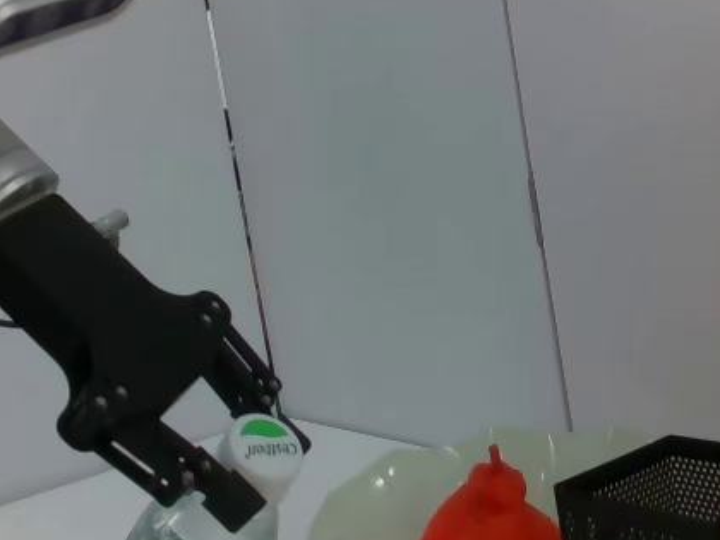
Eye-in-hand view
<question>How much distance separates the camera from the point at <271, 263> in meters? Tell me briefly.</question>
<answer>About 1.016 m.</answer>
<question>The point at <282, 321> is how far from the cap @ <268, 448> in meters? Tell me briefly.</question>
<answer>Somewhere around 0.597 m.</answer>
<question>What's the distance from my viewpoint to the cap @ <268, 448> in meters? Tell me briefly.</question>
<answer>0.425 m, roughly.</answer>
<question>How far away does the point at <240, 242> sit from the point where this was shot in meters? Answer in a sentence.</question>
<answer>It's about 1.035 m away.</answer>
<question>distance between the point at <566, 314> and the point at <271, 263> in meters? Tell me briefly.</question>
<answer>Somewhere around 0.384 m.</answer>
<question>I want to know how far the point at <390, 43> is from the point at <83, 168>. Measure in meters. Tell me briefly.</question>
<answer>approx 0.322 m</answer>
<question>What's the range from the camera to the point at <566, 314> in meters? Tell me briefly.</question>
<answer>About 0.708 m from the camera.</answer>
